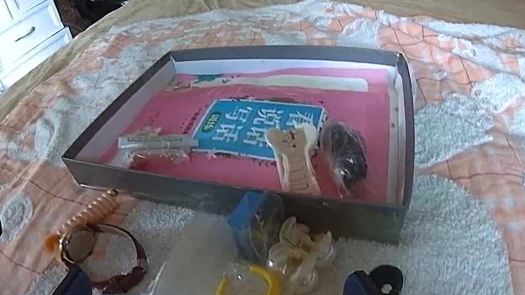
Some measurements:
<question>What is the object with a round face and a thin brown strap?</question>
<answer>A wristwatch</answer>
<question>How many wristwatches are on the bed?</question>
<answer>There is one wristwatch on the bed.</answer>
<question>Which is the far one, the blue box at (251, 216) or the brown strap at (105, 256)?</question>
<answer>the brown strap</answer>
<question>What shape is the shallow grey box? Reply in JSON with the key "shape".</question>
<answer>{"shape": "rectangular"}</answer>
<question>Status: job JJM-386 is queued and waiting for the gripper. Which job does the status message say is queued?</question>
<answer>JJM-386</answer>
